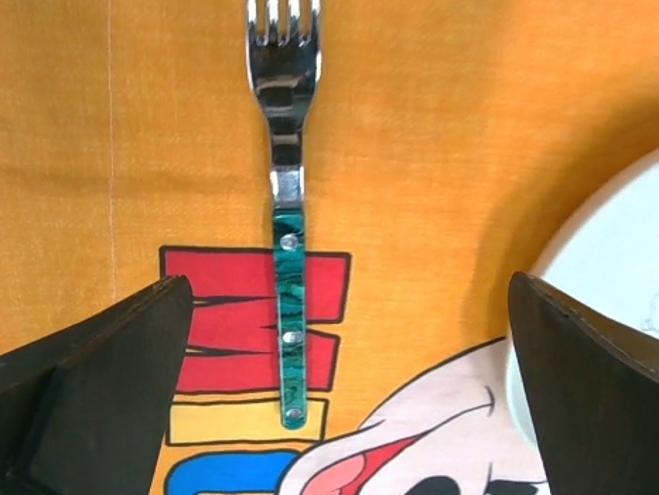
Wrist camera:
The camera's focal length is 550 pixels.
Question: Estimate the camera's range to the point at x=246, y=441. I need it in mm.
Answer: 268 mm

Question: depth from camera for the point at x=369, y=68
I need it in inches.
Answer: 7 in

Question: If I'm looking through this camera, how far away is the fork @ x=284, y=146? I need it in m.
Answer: 0.19 m

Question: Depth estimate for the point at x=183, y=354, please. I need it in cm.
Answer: 15 cm

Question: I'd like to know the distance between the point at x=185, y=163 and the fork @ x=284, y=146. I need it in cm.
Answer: 4 cm

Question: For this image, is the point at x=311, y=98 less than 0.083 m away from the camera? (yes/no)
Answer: no

